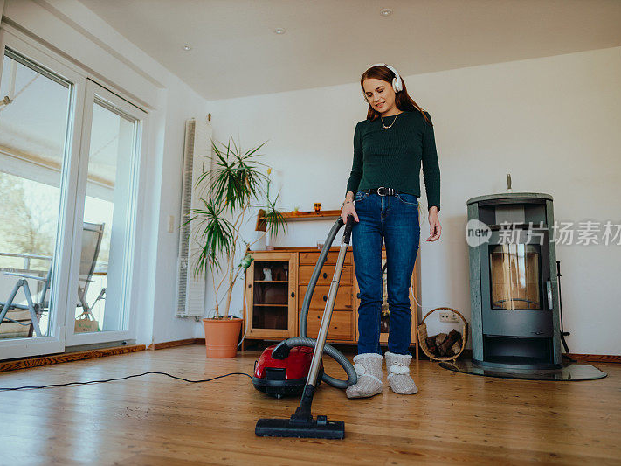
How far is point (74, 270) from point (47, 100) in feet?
3.66

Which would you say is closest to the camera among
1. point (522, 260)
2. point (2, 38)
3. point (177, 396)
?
point (177, 396)

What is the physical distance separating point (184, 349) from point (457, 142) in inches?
111

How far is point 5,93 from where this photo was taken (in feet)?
8.65

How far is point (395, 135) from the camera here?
198 cm

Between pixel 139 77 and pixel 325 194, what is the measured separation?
5.94 feet

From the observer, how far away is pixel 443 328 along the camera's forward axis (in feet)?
11.6

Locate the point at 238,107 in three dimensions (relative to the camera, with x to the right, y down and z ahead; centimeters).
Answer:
(-71, -124, 446)

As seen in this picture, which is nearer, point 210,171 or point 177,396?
point 177,396

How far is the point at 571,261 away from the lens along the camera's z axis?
3406mm

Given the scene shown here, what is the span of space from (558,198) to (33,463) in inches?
142

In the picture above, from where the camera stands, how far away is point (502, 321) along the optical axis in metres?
2.95

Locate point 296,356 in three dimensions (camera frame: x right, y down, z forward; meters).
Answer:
(-0.06, 0.51, 1.89)

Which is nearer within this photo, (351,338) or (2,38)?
(2,38)

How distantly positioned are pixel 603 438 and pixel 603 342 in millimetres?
2357

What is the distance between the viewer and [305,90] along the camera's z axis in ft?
14.0

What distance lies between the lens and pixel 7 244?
2631 millimetres

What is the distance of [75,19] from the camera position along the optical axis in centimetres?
298

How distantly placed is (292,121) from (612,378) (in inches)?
123

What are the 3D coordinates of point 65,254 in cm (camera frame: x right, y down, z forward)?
(-159, 14, 296)

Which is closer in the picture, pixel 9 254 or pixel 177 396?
pixel 177 396

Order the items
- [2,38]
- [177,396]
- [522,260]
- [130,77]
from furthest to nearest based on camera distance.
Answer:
[130,77], [522,260], [2,38], [177,396]

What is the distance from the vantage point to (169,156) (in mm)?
3923
